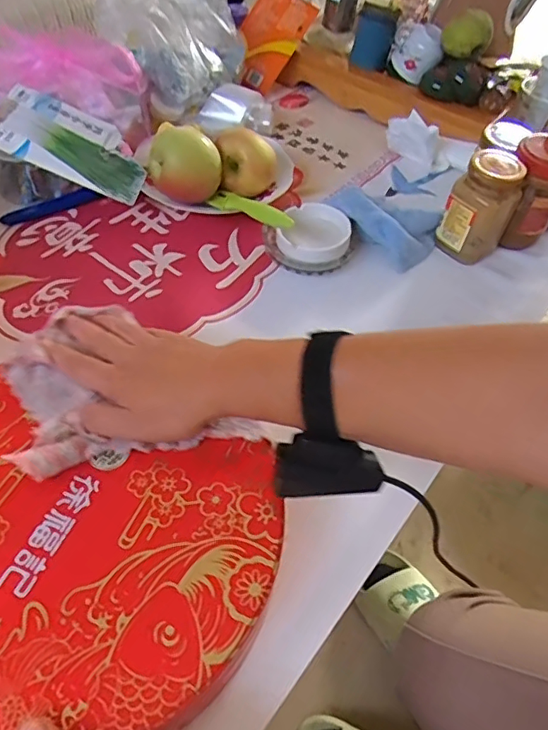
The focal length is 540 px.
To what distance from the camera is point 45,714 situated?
0.918ft

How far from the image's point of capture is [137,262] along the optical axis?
23.32 inches

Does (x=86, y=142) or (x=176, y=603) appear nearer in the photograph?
(x=176, y=603)

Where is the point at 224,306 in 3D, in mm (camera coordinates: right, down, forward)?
(-53, -62, 576)

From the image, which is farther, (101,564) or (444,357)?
(101,564)

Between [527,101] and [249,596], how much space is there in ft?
2.374

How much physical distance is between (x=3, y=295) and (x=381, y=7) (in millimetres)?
656

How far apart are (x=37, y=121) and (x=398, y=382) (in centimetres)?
52.9

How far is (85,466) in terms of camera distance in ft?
1.206

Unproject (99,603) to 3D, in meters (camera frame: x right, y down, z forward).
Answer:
(-0.102, 0.140, 0.316)

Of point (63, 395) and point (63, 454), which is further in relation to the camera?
point (63, 395)

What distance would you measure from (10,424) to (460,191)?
49.7cm

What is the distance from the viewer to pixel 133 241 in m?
0.618

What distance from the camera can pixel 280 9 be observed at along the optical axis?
83.7cm

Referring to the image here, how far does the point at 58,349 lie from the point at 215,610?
0.732 ft

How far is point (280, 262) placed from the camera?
0.587 metres

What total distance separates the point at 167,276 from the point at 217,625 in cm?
37.8

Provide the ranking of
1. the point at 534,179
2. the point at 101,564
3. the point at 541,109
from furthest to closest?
the point at 541,109 > the point at 534,179 > the point at 101,564

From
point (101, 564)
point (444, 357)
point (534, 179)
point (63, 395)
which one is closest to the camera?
point (444, 357)

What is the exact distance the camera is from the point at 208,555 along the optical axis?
0.337 metres

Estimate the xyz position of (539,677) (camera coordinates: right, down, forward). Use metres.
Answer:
(0.176, 0.207, 0.357)

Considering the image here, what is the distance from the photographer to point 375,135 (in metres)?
0.786

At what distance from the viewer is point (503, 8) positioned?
776 mm
